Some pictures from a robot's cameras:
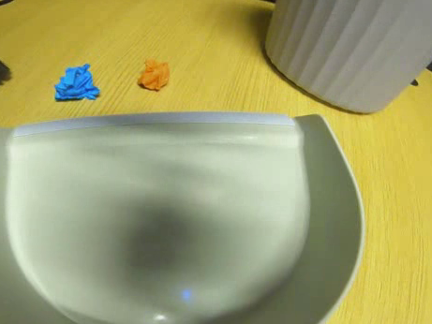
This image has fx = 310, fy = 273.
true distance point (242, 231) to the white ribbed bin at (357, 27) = 223mm
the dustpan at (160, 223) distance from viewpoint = 157mm
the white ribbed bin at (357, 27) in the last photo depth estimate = 218mm
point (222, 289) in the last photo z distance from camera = 143mm
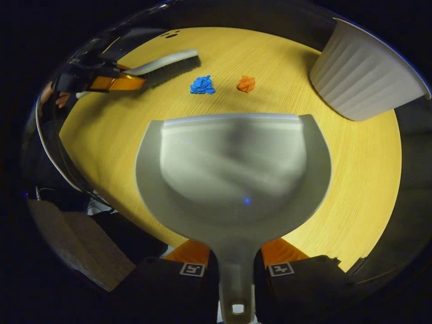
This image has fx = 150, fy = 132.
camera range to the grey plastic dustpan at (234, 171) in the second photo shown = 161mm
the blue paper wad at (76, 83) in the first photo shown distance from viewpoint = 260mm
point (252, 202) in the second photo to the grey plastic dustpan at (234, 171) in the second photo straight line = 45mm
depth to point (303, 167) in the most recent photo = 144mm
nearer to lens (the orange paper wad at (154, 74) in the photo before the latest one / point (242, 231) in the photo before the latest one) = Point (242, 231) in the photo before the latest one
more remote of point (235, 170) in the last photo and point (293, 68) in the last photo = Point (293, 68) in the last photo
